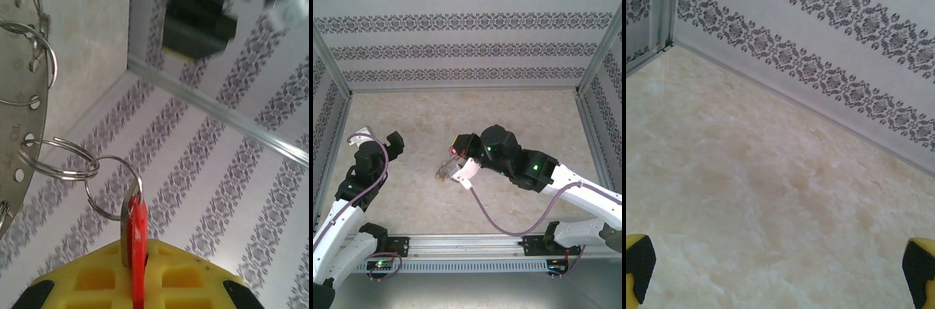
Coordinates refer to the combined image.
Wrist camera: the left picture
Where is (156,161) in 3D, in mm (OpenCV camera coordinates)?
(6, 20, 752)

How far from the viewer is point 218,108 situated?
837mm

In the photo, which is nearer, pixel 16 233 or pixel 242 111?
pixel 16 233

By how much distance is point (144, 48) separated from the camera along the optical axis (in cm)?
82.0

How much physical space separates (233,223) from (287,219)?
0.16m

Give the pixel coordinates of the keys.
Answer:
(135, 241)

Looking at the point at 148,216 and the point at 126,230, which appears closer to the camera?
the point at 126,230

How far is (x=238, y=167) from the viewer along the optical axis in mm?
785

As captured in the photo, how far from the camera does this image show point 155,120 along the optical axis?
815 millimetres

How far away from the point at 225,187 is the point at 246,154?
14.0 cm

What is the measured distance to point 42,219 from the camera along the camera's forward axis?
0.63 meters

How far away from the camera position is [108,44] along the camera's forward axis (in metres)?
0.66

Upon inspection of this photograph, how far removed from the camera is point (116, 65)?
0.76 m

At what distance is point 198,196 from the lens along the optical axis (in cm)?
72.2

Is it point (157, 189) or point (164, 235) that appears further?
point (157, 189)

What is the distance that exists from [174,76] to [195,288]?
33.06 inches

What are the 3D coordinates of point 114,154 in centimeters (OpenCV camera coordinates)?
(-11.9, -0.1, 74.1)

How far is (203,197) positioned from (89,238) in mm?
330
